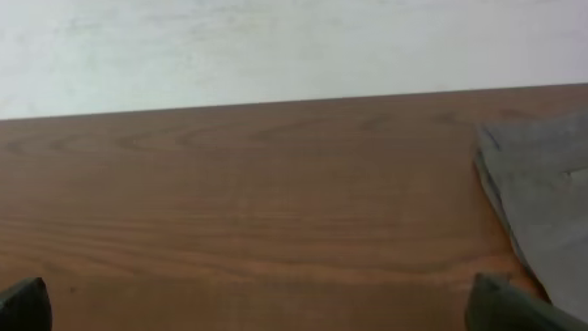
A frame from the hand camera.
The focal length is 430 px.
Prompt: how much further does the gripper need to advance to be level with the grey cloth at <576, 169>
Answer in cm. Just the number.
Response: 25

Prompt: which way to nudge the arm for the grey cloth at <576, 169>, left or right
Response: right

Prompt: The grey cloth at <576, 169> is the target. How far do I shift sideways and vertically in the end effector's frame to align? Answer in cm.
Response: right by 27 / down by 9

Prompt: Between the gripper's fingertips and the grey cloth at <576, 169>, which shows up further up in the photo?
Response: the grey cloth at <576, 169>

